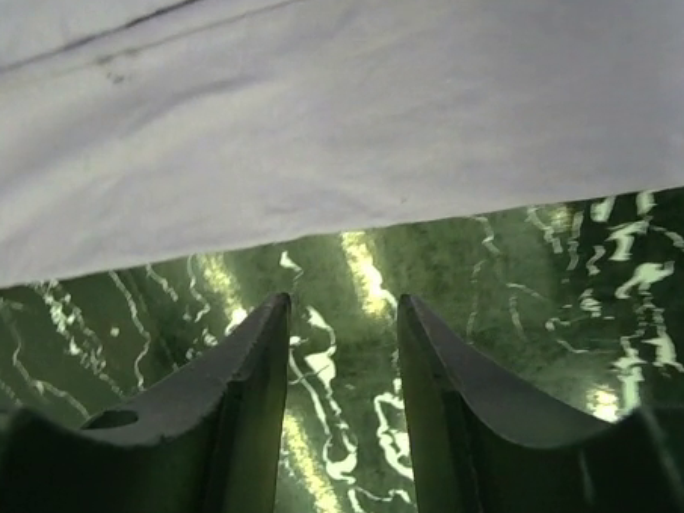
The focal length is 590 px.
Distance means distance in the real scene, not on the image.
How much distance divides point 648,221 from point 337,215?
12.5 cm

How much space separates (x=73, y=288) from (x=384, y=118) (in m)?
0.204

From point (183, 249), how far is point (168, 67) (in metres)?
0.089

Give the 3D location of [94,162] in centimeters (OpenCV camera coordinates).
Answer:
(-11.7, -4.5, 27.8)

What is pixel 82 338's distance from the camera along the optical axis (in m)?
0.345

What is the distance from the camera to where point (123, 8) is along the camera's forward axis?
0.771 ft

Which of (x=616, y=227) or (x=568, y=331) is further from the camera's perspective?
(x=568, y=331)

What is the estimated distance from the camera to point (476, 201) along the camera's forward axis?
0.782 feet

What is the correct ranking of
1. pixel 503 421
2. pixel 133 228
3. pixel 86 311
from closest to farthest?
1. pixel 503 421
2. pixel 133 228
3. pixel 86 311

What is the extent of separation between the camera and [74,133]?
0.892 ft

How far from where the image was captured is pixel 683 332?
0.245 meters

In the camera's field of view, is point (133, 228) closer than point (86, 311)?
Yes

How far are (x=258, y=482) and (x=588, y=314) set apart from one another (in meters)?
0.195

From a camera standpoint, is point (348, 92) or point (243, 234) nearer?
point (348, 92)

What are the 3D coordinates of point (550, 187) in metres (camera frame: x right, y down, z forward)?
(0.081, -0.027, 0.228)

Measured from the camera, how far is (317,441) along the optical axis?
1.108ft

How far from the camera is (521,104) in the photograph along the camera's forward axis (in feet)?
0.704

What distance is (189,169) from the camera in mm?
266

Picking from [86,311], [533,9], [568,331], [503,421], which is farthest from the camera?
[86,311]

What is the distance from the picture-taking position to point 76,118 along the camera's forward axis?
0.879 feet

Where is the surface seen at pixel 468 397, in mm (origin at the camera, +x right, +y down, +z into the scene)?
(18, 20, 83)

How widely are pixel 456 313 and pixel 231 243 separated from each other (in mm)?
109

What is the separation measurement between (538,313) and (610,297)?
0.030 m
